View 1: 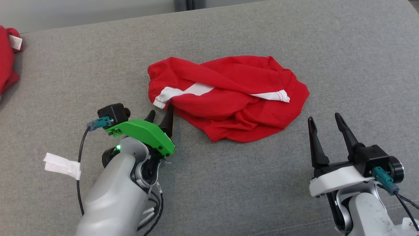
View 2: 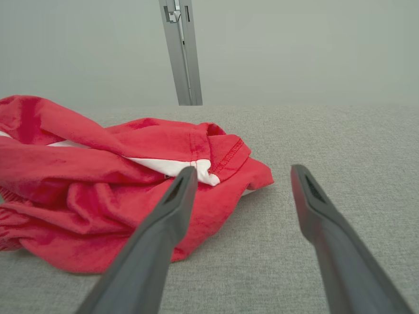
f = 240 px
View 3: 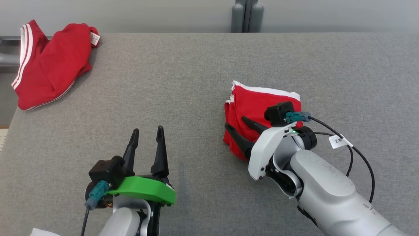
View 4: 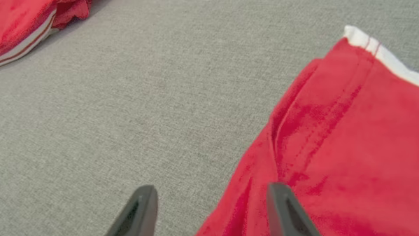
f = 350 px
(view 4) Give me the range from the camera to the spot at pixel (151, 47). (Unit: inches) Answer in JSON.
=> {"answer_in": 13.1}
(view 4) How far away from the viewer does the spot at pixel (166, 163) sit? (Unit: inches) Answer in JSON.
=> {"answer_in": 8.9}
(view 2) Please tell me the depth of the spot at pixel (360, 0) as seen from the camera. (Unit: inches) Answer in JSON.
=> {"answer_in": 20.4}
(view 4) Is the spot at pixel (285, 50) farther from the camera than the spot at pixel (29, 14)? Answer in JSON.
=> {"answer": false}
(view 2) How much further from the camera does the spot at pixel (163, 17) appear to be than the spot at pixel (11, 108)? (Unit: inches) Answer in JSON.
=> {"answer_in": 13.7}
